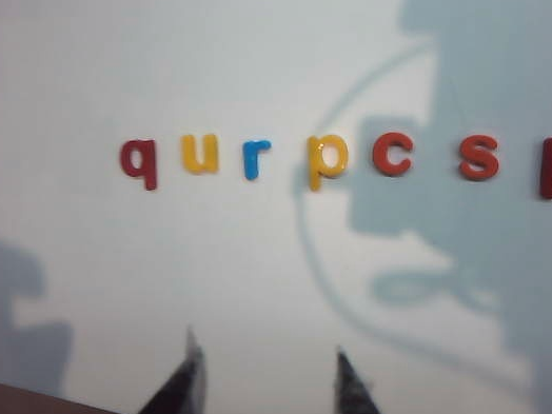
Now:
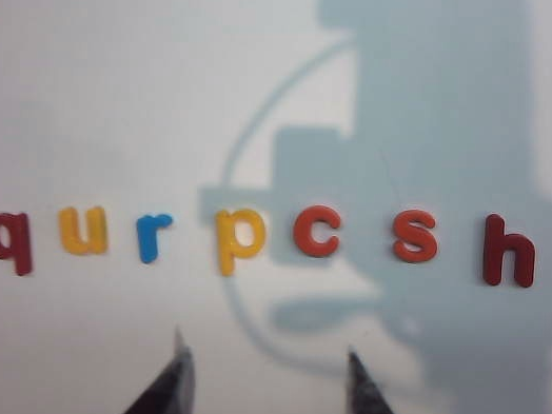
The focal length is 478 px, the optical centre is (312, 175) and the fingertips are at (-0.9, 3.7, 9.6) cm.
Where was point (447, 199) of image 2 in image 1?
[508, 125]
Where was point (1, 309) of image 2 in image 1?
[131, 219]
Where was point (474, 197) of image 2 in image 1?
[534, 124]
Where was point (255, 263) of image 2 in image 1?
[338, 181]
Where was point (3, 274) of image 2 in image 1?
[135, 189]
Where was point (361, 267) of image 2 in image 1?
[430, 184]
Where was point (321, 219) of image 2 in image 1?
[396, 143]
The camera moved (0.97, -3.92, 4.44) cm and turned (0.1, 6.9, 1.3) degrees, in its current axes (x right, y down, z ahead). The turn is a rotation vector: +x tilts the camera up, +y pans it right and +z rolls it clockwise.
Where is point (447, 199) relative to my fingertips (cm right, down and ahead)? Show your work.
Same point in image 1: (508, 125)
Lens distortion: small
With the camera's turn undone = (508, 125) rotated by (-0.1, -6.9, -1.3) degrees = (442, 124)
Parallax in y = 124 - 199 = -75 px
Pixels from centre = 124 - 175 = -51 px
Depth = (focal length * move down - pixels from centre * move ahead) / parallax = (478 * (-3.92) - (-51) * 4.44) / (-75) = (-1873.76 - (-226.44)) / (-75) = -1647.32 / (-75) = 22.0 cm
Right of the camera = (x - centre x) * depth / focal length = (447 - 312) * 22.0 / 478 = 6.2 cm
Down from the camera = (y - centre y) * depth / focal length = (199 - 175) * 22.0 / 478 = 1.1 cm
Offset = (right, down, depth) - fingertips = (6.2, 1.1, 22.0) - (-0.9, 3.7, 9.6) = (7.1, -2.6, 12.4) cm
Is that point where the fingertips would close? no
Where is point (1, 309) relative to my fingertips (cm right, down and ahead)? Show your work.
Same point in image 1: (131, 219)
Lens distortion: small
With the camera's turn undone = (131, 219) rotated by (-0.1, -6.9, -1.3) degrees = (63, 227)
Parallax in y = 227 - 309 = -82 px
Pixels from centre = 227 - 175 = 52 px
Depth = (focal length * move down - pixels from centre * move ahead) / parallax = (478 * (-3.92) - 52 * 4.44) / (-82) = (-1873.76 - 230.88) / (-82) = -2104.64 / (-82) = 25.7 cm
Right of the camera = (x - centre x) * depth / focal length = (1 - 312) * 25.7 / 478 = -16.7 cm
Down from the camera = (y - centre y) * depth / focal length = (309 - 175) * 25.7 / 478 = 7.2 cm
Offset = (right, down, depth) - fingertips = (-16.7, 7.2, 25.7) - (-0.9, 3.7, 9.6) = (-15.8, 3.5, 16.1) cm
Is that point where the fingertips would close? no
